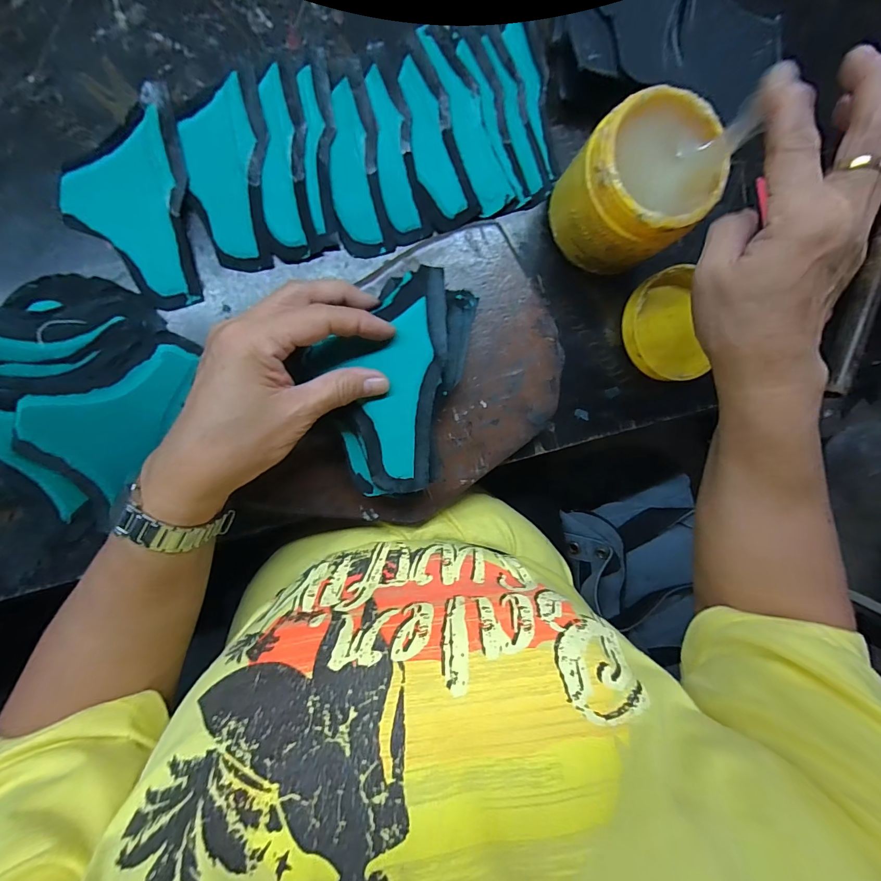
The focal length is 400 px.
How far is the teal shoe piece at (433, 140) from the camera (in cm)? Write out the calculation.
Edge pixels: (411, 52), (457, 225)
Real size ≈ 14.0 cm
Size in pixels = sqrt((457 - 411)^2 + (225 - 52)^2) = 179 px
Distance from the camera = focal length * real size / size in pixels = 400 * 14.0 / 179 = 31.3 cm
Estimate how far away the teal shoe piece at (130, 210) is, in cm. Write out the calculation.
Edge pixels: (150, 84), (197, 303)
Real size ≈ 15.5 cm
Size in pixels = sqrt((197 - 150)^2 + (303 - 84)^2) = 224 px
Distance from the camera = focal length * real size / size in pixels = 400 * 15.5 / 224 = 27.7 cm
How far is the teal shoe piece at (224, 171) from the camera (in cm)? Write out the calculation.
Edge pixels: (229, 75), (265, 265)
Real size ≈ 13.7 cm
Size in pixels = sqrt((265 - 229)^2 + (265 - 75)^2) = 193 px
Distance from the camera = focal length * real size / size in pixels = 400 * 13.7 / 193 = 28.4 cm
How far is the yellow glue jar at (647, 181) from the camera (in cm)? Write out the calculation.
Edge pixels: (712, 107), (564, 257)
Real size ≈ 15.3 cm
Size in pixels = sqrt((712 - 564)^2 + (257 - 107)^2) = 211 px
Distance from the camera = focal length * real size / size in pixels = 400 * 15.3 / 211 = 29.0 cm
